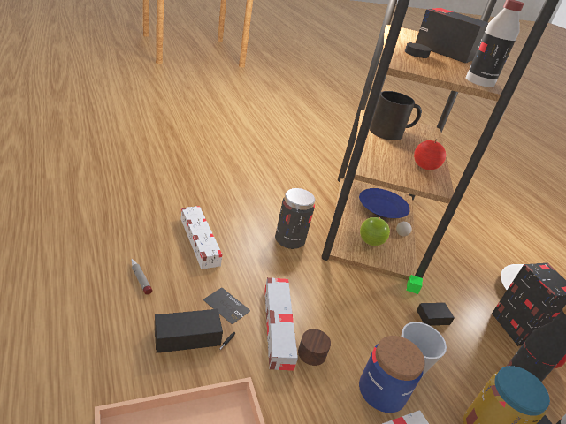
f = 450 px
Q1. Which is farther out, pixel [175, 352] or the block at [414, 283]?
A1. It's the block at [414, 283].

Q2. Which is farther out, pixel [412, 83] or the box at [187, 330]?
A2. It's pixel [412, 83].

Q3. Which is farther out, pixel [419, 291] or pixel [264, 342]?
A3. It's pixel [419, 291].

Q4. how far away is pixel [411, 271] from the camera in this shot
Measure in millimetres.
A4. About 1094mm.

Q5. Depth to pixel [259, 275], please. Measure in millimetres.
A5. I'd estimate 1010mm.

